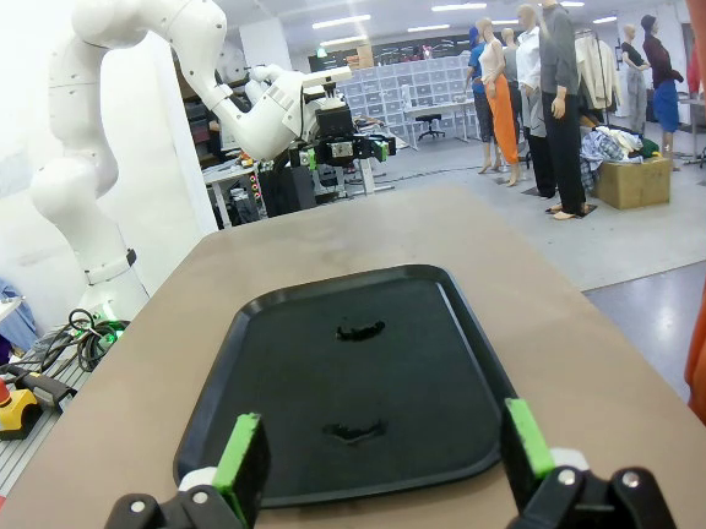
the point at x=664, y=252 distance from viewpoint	220.4 cm
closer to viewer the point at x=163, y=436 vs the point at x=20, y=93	the point at x=163, y=436
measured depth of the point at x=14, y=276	197.9 cm
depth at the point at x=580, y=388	29.0 cm
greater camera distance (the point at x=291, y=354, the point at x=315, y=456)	the point at x=291, y=354
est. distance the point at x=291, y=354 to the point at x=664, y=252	261.3 cm
